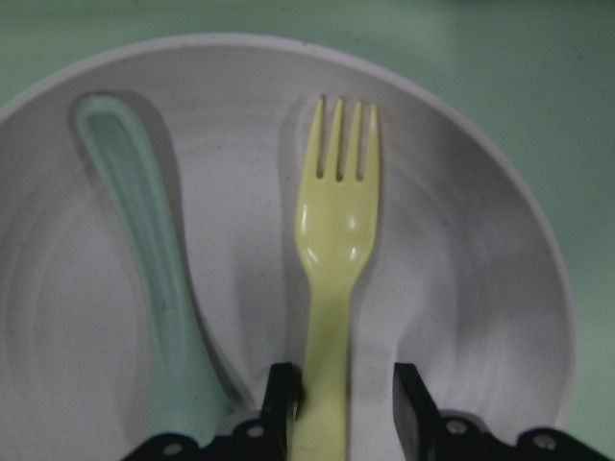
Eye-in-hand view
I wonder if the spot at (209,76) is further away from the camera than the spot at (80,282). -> Nope
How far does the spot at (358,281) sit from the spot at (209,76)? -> 0.080 metres
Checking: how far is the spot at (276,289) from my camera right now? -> 0.148 metres
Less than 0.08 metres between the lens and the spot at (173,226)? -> Nope
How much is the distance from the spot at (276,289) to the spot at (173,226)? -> 0.039 metres
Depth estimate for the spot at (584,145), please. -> 0.148 metres
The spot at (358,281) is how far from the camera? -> 0.151 metres
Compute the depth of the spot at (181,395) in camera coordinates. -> 0.148 metres
